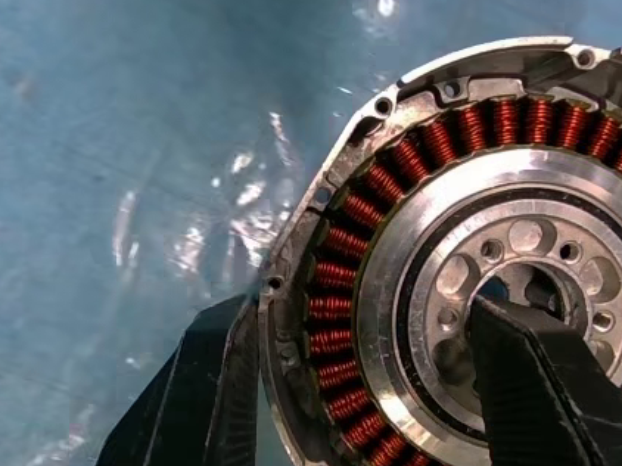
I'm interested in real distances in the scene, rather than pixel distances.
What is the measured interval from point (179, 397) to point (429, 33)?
115 millimetres

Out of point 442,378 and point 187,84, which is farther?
point 187,84

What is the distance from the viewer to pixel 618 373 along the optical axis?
10.3 cm

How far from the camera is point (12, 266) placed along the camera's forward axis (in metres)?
0.115

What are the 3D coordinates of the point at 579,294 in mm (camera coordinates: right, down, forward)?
(47, 11, 102)

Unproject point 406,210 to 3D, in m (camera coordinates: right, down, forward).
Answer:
(0.016, -0.004, 0.100)

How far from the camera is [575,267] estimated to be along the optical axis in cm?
10.1

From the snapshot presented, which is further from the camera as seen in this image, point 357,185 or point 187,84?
point 187,84

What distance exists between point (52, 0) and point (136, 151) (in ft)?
0.126

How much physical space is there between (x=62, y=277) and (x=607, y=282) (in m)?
0.104

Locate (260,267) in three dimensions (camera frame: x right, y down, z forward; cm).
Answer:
(-1.1, 0.8, 12.5)

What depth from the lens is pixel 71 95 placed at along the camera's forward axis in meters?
0.124

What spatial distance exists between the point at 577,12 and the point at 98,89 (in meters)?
0.126

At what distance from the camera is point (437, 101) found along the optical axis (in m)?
0.104

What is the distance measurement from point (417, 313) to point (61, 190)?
76 mm

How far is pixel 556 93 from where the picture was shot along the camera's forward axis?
106 mm

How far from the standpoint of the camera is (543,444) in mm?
69

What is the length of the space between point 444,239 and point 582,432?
4.2cm

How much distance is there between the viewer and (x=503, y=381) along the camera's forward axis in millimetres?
87

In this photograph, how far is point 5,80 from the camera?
12.1 centimetres

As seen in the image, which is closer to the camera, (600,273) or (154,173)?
(600,273)
